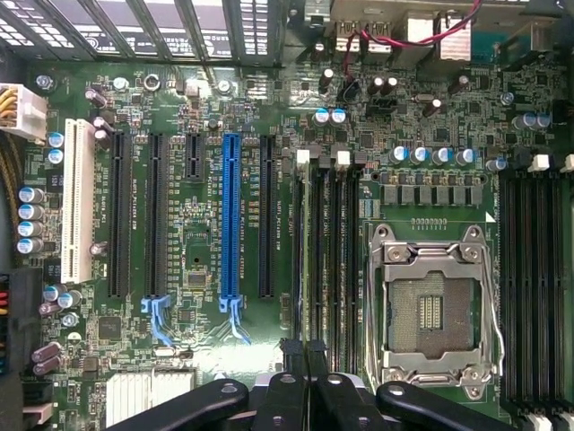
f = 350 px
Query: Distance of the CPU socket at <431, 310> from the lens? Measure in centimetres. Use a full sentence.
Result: The camera is separated from the CPU socket at <431, 310> by 20.5 centimeters.
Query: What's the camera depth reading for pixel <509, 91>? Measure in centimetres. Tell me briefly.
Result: Pixel <509, 91> lies at roughly 21.5 centimeters from the camera.
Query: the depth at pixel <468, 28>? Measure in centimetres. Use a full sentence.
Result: The distance from the camera to pixel <468, 28> comes out to 18.4 centimeters.
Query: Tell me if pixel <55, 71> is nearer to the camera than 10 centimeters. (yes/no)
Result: no
